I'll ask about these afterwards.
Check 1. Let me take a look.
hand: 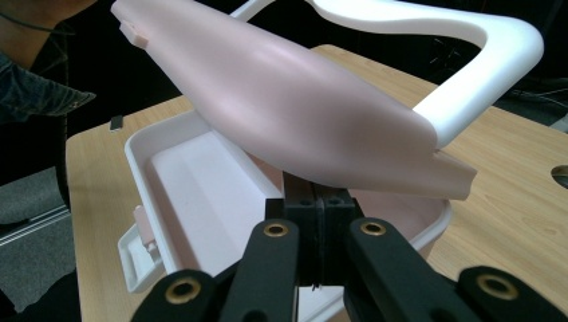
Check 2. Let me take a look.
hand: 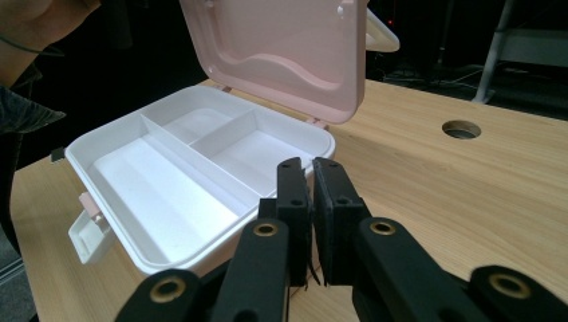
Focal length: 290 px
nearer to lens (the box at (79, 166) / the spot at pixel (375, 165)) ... the box at (79, 166)
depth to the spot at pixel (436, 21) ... 185.9 centimeters
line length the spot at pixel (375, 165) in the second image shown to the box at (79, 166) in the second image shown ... 32.6 centimeters
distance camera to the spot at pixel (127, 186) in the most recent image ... 25.3 centimeters
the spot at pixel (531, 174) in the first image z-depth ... 34.8 centimeters
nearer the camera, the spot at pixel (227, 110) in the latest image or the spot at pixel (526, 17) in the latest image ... the spot at pixel (227, 110) in the latest image
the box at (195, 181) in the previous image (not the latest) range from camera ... 23.6 centimeters
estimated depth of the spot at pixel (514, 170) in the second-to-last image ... 35.5 centimeters
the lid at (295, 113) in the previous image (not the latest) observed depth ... 7.0 centimeters
